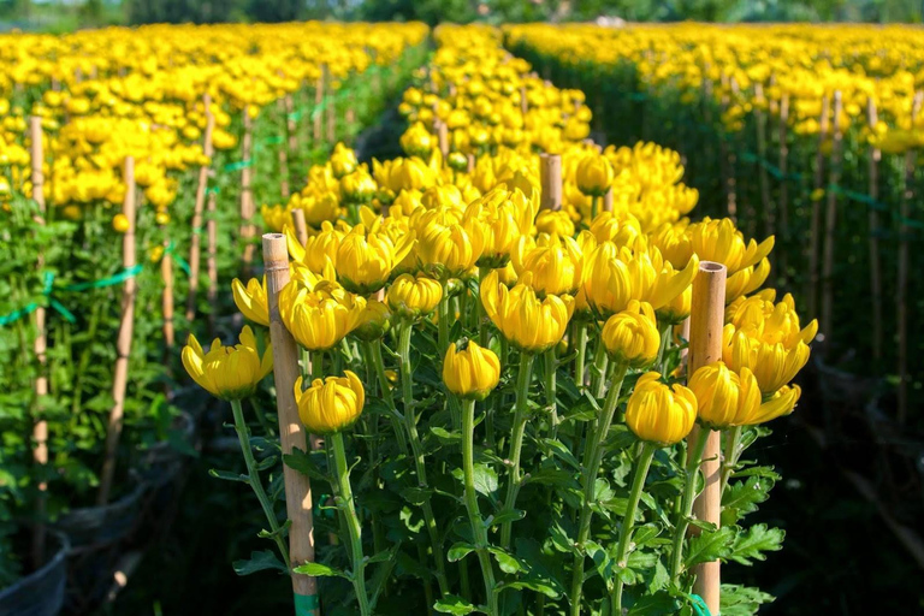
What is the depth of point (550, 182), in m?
1.938
